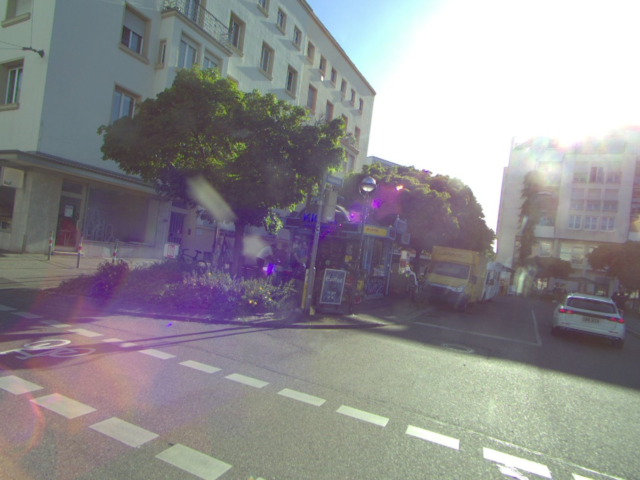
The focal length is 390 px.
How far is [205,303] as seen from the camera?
839cm

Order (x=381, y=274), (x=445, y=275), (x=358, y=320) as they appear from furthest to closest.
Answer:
(x=445, y=275)
(x=381, y=274)
(x=358, y=320)

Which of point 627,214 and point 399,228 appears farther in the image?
point 627,214

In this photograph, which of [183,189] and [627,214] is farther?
[627,214]

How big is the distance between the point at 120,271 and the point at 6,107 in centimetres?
1087

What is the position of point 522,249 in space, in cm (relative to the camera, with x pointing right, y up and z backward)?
(2293, -104, -4622)

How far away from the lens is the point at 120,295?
811 centimetres

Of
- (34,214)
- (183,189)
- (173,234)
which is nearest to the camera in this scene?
(183,189)

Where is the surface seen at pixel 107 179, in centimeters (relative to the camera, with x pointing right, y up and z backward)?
(-809, 224, -1468)

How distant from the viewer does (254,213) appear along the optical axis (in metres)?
9.46

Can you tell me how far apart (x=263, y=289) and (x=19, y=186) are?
10292 mm

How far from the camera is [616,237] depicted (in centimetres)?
4230

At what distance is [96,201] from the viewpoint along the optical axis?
19642 mm

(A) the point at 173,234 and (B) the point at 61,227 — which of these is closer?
(B) the point at 61,227

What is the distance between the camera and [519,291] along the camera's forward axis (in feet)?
152

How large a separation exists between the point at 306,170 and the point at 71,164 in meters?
9.24

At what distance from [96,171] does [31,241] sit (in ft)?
10.7

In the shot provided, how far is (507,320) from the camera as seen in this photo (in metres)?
16.8

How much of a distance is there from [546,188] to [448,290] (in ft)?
122

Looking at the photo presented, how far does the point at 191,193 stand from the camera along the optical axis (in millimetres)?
9754

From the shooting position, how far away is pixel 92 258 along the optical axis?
1497cm

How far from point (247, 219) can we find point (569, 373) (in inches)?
294

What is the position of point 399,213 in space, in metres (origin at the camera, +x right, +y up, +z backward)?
(3.81, 1.22, -19.39)
